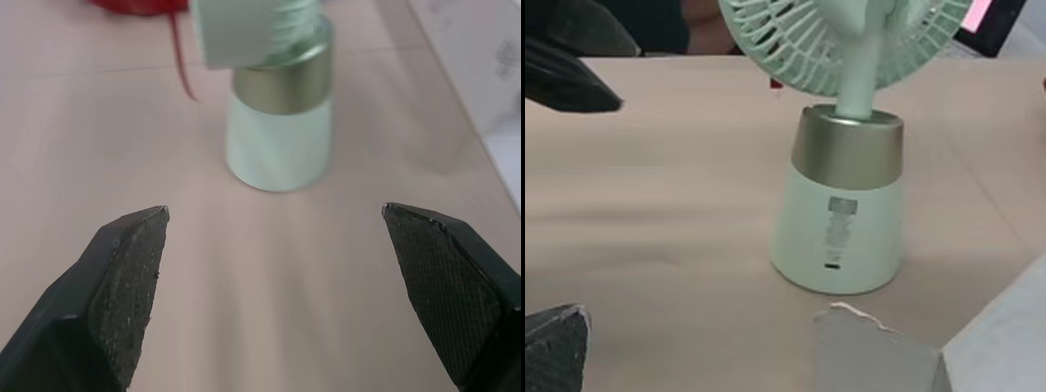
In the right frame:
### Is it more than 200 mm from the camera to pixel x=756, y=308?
Yes.

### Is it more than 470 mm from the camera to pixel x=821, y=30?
No.

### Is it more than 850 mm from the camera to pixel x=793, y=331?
No.

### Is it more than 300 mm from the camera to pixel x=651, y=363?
Yes.

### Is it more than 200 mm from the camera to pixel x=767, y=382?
Yes.

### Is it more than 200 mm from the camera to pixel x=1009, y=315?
Yes.

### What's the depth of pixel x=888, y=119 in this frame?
400 mm.

